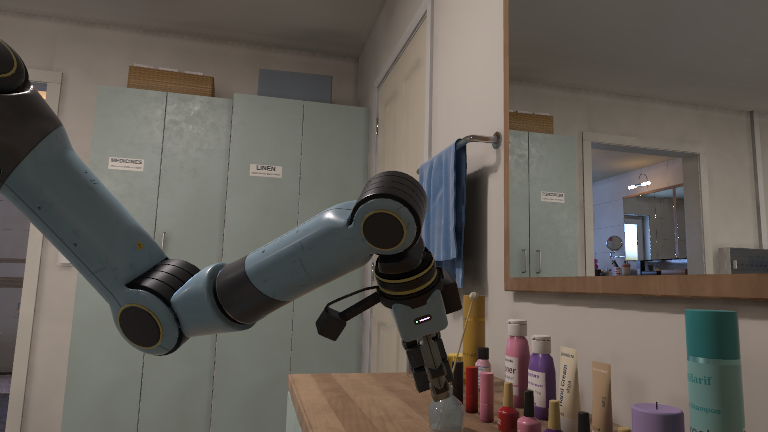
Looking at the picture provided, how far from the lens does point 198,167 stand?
8.713 ft

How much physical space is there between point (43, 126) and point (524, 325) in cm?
77.8

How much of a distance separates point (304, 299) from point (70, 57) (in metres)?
1.895

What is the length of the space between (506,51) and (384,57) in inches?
56.95

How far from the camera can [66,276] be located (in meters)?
2.730

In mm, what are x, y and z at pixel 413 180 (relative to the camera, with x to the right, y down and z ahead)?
(29, -35, 506)

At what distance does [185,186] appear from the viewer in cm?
262.8

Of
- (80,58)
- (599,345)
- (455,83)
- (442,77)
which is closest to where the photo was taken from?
(599,345)

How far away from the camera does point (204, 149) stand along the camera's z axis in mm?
2674

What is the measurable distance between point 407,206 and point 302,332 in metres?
2.240

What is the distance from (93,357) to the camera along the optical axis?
95.75 inches

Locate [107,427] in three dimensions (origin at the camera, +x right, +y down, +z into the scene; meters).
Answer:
(-1.297, 0.992, 2.411)

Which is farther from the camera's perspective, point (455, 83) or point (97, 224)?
point (455, 83)

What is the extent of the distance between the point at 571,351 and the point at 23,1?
10.580 ft

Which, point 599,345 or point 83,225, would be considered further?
point 599,345

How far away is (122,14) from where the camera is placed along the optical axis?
282.6 centimetres

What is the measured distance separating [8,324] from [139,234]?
598.6cm

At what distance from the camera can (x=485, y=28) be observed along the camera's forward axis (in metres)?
1.394

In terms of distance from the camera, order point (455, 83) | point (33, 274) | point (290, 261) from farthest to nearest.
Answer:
point (33, 274), point (455, 83), point (290, 261)

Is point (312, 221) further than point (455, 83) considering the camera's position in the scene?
No

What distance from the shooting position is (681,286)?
2.221 feet

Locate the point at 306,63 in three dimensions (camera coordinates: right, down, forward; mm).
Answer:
(-482, -949, 3199)

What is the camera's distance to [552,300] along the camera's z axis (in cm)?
100.5
